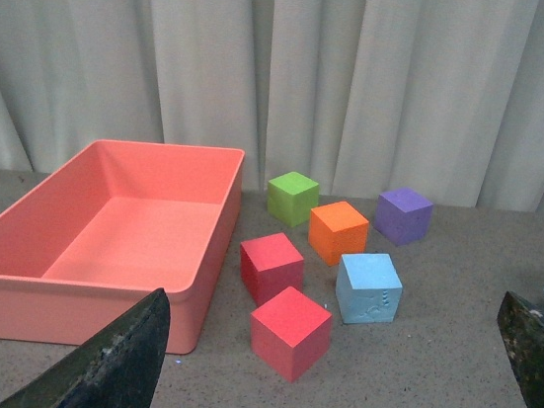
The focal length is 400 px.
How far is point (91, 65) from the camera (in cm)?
60.9
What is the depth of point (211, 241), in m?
0.433
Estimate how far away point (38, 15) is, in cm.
60.4
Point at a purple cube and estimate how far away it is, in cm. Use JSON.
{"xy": [404, 211], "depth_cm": 56.8}
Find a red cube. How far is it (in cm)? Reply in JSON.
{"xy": [291, 324], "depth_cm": 38.2}
